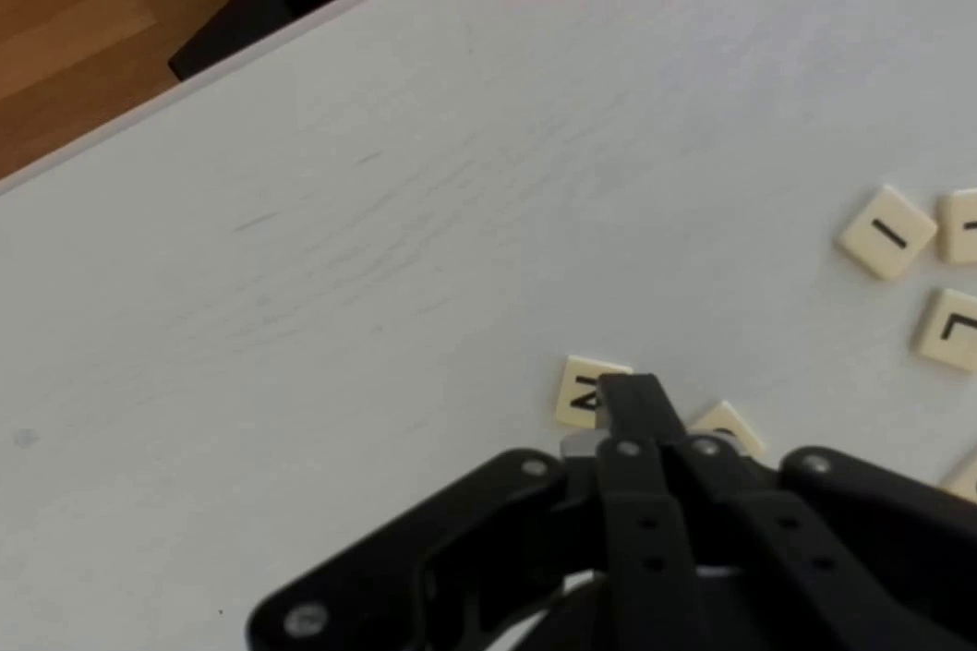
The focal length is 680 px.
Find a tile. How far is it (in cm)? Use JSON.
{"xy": [889, 232], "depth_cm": 17.6}
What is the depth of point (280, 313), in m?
0.193
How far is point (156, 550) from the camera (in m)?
0.207
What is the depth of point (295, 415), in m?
0.197
